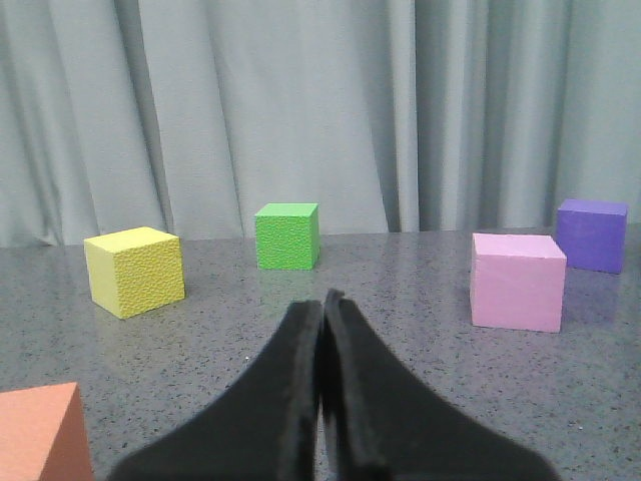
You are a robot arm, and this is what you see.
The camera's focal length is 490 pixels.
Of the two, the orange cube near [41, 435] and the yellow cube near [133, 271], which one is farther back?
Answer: yellow cube
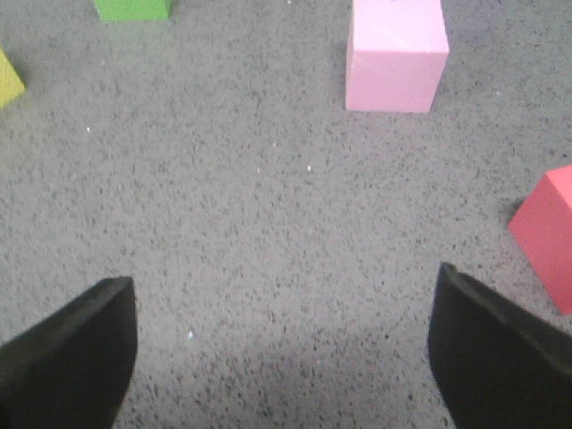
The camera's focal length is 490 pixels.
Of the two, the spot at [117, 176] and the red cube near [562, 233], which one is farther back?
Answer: spot at [117, 176]
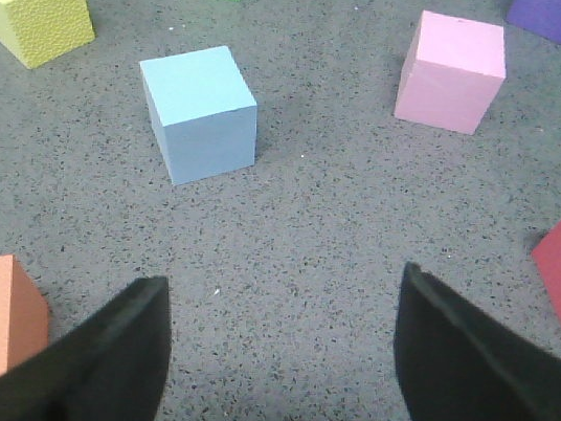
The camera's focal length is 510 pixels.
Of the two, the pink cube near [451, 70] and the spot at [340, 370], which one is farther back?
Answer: pink cube near [451, 70]
